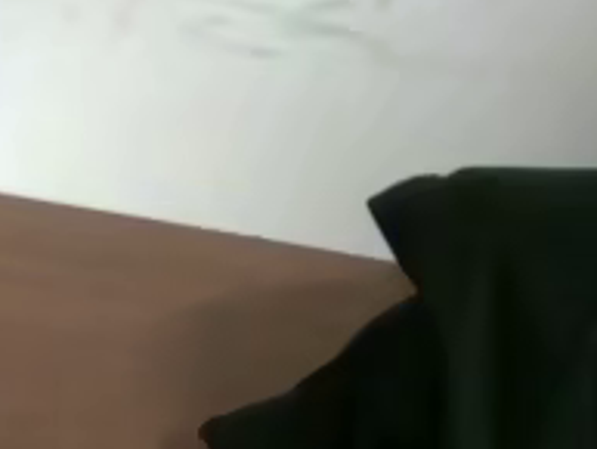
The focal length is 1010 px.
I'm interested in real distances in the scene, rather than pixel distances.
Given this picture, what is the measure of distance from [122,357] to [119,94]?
0.610 feet

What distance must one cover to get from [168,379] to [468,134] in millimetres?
264

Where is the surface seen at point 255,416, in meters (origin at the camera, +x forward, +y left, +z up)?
(0.391, 0.018, -0.076)

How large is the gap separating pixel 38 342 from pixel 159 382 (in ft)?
0.200

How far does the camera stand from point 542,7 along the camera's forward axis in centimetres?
60.7

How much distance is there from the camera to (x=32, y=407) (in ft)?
1.356

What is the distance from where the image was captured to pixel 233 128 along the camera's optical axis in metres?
0.609

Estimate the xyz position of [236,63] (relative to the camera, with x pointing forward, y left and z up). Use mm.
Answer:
(594, 38, 91)

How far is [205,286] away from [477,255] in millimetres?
271

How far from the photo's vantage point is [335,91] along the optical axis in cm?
61.0

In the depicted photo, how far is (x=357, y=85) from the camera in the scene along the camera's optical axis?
0.610 metres

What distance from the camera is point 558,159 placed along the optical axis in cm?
64.7

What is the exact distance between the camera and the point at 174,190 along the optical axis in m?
0.621

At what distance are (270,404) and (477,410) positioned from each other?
11.7 centimetres

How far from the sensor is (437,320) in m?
0.313

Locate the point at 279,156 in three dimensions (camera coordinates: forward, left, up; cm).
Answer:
(62.1, 1.4, 4.0)

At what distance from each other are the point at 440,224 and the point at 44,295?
0.250 meters

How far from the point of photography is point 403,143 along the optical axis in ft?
2.066
